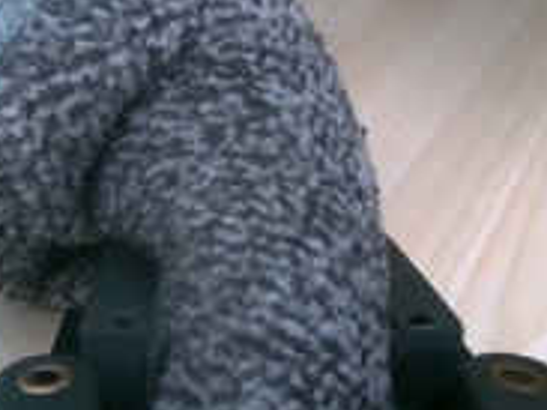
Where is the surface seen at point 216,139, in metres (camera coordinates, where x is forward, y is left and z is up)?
(0.071, 0.006, 0.007)

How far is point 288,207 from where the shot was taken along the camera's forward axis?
69 mm

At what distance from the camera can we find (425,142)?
0.157 meters

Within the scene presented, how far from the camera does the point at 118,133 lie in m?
0.073

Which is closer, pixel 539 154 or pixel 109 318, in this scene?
pixel 109 318

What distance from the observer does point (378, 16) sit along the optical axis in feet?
0.552

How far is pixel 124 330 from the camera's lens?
0.067 metres

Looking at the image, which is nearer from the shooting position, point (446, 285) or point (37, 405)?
point (37, 405)

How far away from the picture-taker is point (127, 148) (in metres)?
0.073

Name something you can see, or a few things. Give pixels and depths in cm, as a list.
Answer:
- bunched grey terry cloth (177,127): 7.2 cm

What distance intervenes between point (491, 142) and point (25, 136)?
12.3 centimetres

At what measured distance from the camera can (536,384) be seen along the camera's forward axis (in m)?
0.071

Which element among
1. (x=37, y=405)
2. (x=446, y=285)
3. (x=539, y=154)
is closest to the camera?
(x=37, y=405)

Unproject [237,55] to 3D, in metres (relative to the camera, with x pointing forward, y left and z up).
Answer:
(0.075, 0.004, 0.017)

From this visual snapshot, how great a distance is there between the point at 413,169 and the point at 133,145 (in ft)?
0.304

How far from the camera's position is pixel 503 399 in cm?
6.7
